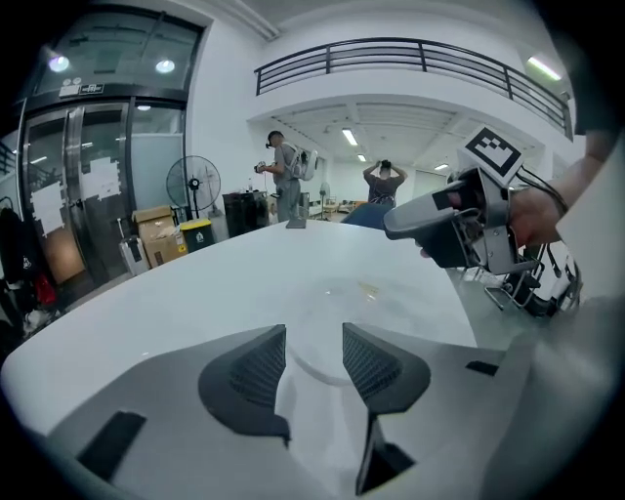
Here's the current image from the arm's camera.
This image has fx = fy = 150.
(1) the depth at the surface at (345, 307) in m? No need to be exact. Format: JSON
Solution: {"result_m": 0.21}
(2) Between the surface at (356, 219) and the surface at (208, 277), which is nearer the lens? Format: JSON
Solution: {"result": "surface at (208, 277)"}
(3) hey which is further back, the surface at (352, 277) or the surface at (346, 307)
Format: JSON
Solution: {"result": "surface at (352, 277)"}
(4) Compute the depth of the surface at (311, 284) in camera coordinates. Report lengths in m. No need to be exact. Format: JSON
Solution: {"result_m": 0.25}
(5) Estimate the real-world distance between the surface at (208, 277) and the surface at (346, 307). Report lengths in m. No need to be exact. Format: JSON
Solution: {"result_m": 0.26}
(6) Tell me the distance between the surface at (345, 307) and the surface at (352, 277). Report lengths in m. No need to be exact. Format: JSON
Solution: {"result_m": 0.08}
